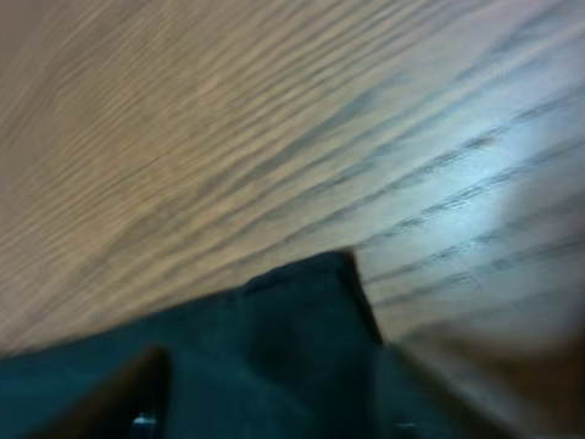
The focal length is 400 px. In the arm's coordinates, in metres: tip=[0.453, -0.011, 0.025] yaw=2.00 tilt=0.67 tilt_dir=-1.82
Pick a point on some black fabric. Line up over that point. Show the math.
Black fabric: pixel (273, 342)
Spot straight below the gripper: (325, 329)
Offset right in the picture ≈ -0.019 m
Offset up in the picture ≈ -0.008 m
Picture right, in the arm's axes = (cos(yaw), sin(yaw)) = (cos(2.00), sin(2.00)) = (-0.416, 0.909)
Picture up, in the arm's axes = (-sin(yaw), cos(yaw)) = (-0.909, -0.416)
Move = offset right · picture right + offset up · picture up = -0.019 · (-0.416, 0.909) + (-0.008) · (-0.909, -0.416) = (0.015, -0.014) m
Goal = tip + move = (0.453, -0.011) + (0.015, -0.014) = (0.468, -0.025) m
Distance to move = √(0.015² + (-0.014)²) = 0.021 m
Lined up already (within 0.02 m)? 0.021 ≥ 0.02, so no
